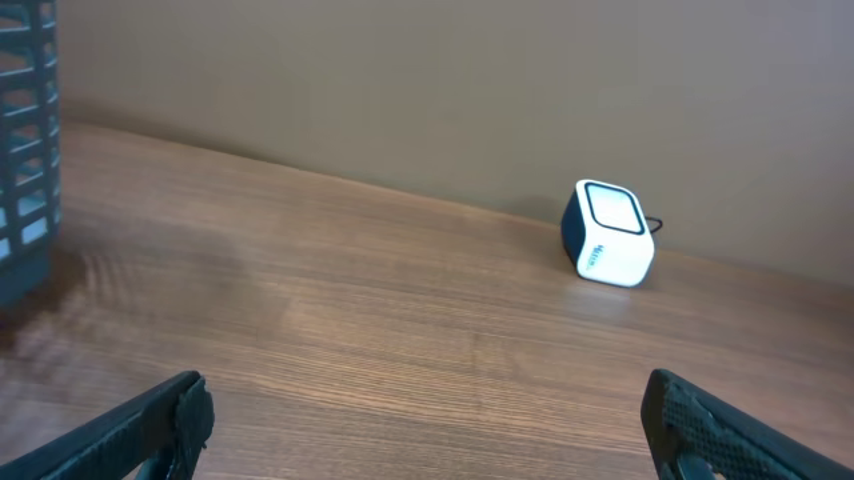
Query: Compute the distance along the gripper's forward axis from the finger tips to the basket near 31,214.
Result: 0.200 metres.
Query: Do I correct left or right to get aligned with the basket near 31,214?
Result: Left.
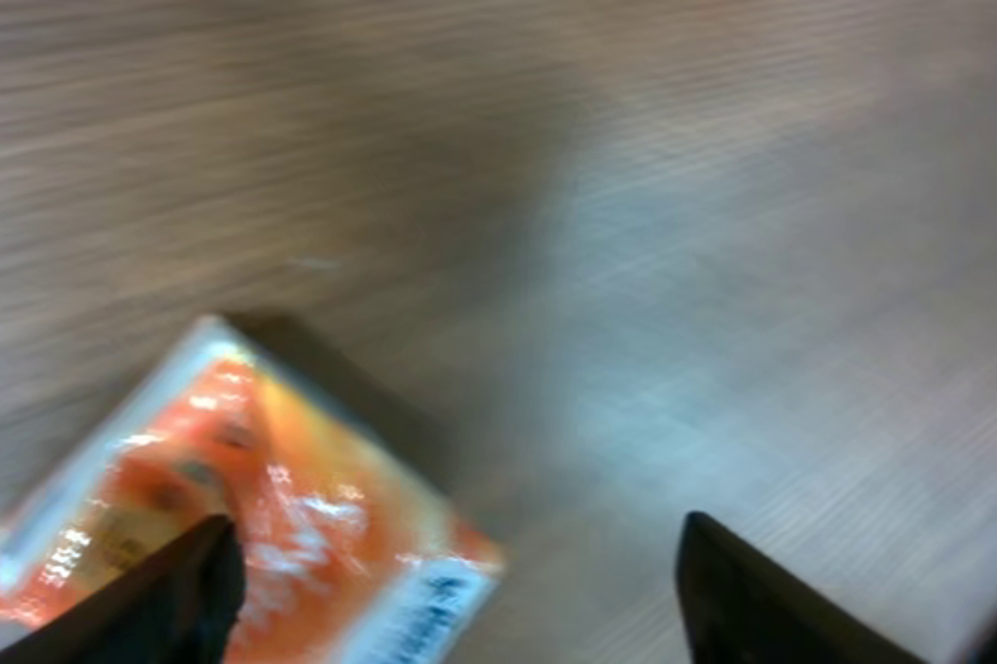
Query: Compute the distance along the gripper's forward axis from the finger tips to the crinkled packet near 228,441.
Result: 0.012 metres.
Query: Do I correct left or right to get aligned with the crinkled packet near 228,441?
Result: Left.
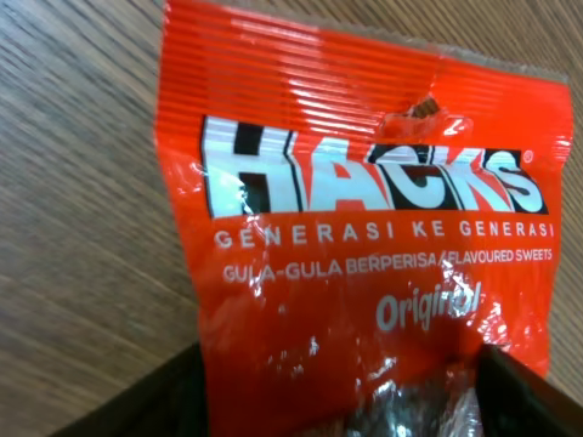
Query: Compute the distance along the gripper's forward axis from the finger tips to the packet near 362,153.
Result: 0.014 metres.
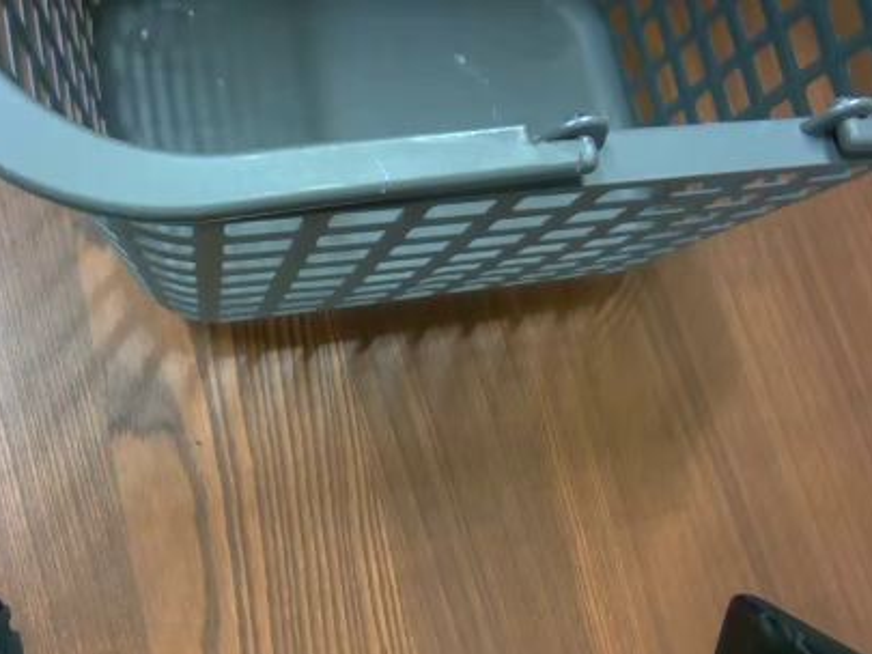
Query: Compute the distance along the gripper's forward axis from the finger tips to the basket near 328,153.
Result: 0.110 metres.
